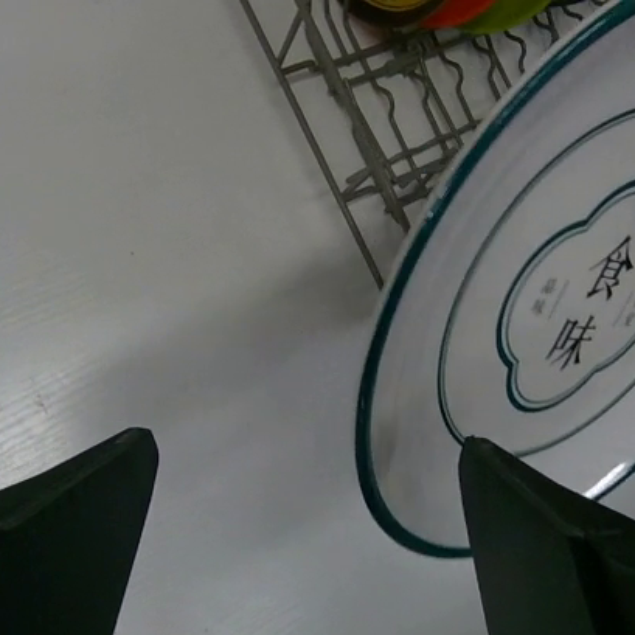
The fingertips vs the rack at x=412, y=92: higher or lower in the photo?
The fingertips are lower in the photo.
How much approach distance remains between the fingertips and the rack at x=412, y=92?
Approximately 32.5 centimetres.
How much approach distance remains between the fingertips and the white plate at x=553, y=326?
Approximately 4.7 centimetres.
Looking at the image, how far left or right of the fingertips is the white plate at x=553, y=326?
It comes to 7.4 centimetres right.
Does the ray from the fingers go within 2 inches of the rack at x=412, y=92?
No
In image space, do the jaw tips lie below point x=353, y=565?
No.
